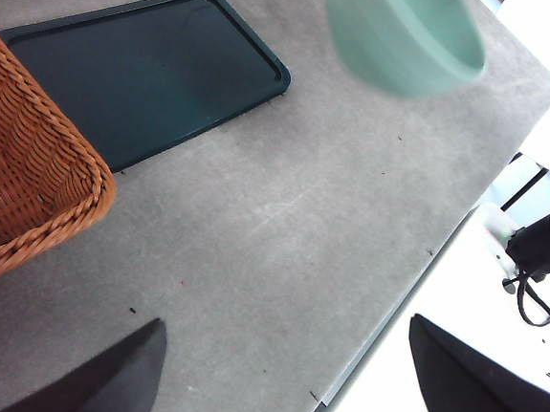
Which direction and how far sideways to align the fingertips with the wicker basket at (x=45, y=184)? Use a full sentence.
Seen from the wrist camera, the wicker basket is offset from the fingertips by 18.0 cm to the left.

